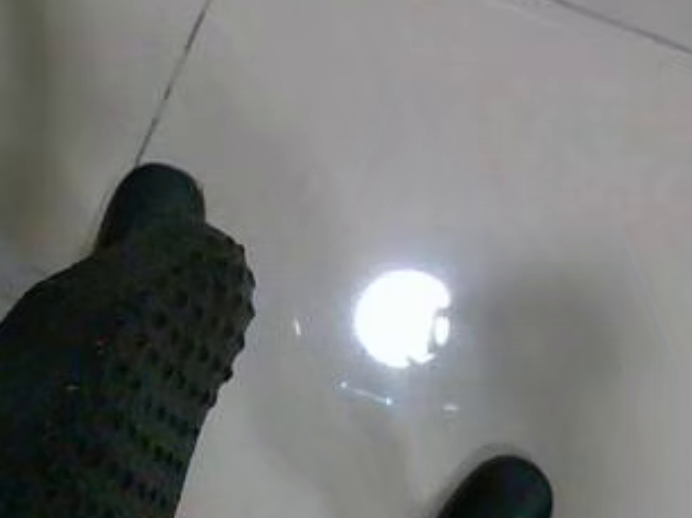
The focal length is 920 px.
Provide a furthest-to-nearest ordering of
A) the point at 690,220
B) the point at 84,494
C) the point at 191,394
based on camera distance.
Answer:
the point at 690,220 → the point at 191,394 → the point at 84,494

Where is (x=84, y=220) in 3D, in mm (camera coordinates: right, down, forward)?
(-175, -28, 651)

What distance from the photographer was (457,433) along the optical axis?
0.615 meters

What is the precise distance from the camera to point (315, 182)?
24.99 inches

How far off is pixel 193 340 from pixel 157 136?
57.5cm

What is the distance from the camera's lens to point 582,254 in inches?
24.06

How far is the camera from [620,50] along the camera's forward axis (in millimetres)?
612

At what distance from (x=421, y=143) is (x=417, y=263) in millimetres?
82

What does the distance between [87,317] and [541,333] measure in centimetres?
55.0

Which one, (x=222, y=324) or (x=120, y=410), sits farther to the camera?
(x=222, y=324)

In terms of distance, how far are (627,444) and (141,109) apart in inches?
15.77

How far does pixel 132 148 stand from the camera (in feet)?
2.132

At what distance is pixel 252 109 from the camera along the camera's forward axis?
64.2cm

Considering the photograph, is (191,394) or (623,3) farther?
(623,3)

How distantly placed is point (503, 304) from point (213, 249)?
52.9 cm

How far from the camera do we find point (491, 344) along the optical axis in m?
0.615

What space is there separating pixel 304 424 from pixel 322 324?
0.066 meters

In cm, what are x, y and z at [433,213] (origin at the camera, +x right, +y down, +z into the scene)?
(5.9, -3.2, 62.5)

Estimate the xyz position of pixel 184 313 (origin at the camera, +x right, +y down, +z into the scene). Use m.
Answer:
(-0.015, 0.005, 0.092)

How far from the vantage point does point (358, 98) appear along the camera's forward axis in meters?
0.634

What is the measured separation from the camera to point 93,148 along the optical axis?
2.143ft

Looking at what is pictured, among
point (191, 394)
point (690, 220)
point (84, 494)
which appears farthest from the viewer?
point (690, 220)
